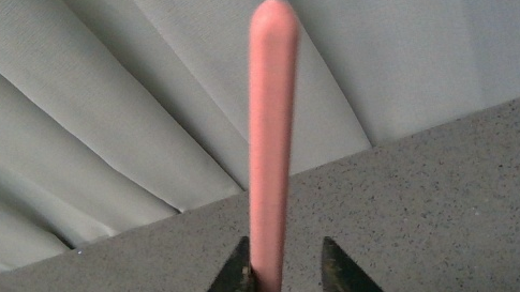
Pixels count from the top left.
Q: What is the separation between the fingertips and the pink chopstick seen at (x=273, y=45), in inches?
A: 2.1
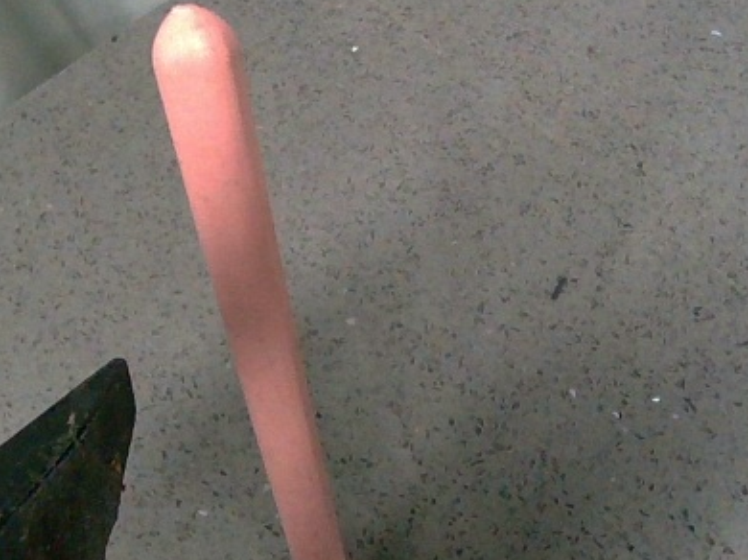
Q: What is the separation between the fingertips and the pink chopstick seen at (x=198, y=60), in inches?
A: 2.1
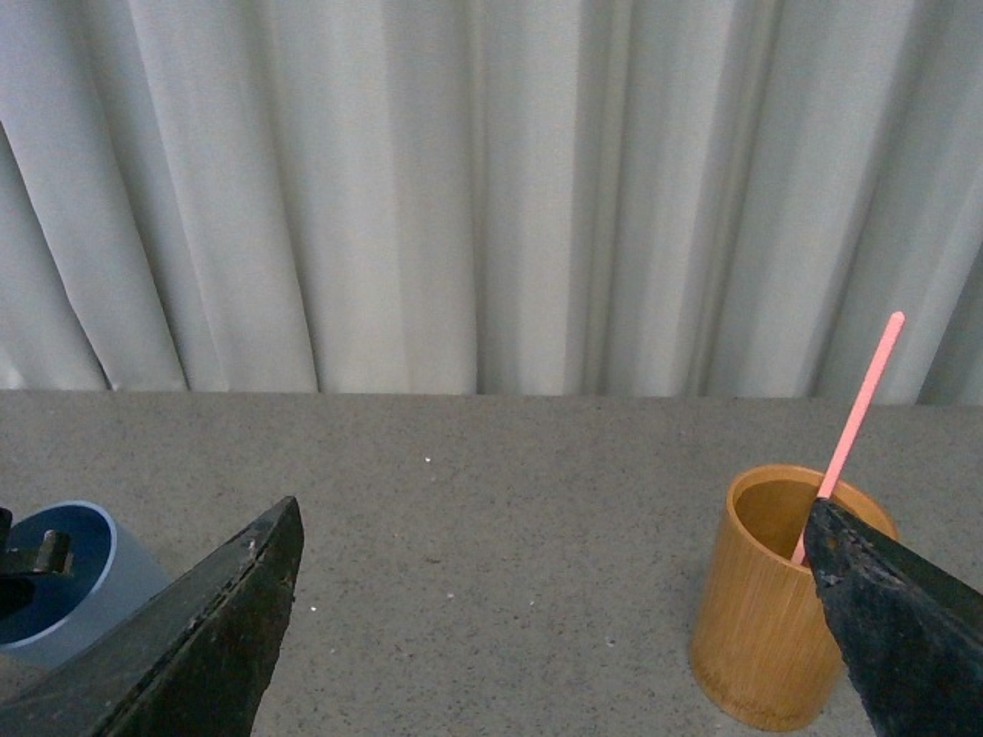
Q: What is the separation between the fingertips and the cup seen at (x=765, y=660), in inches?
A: 11.3
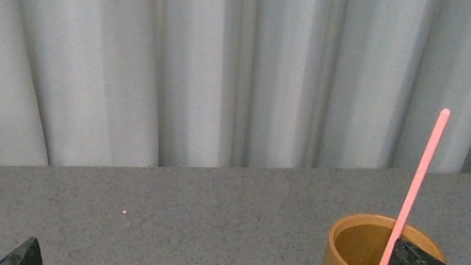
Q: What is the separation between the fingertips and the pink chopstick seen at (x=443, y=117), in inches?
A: 11.9
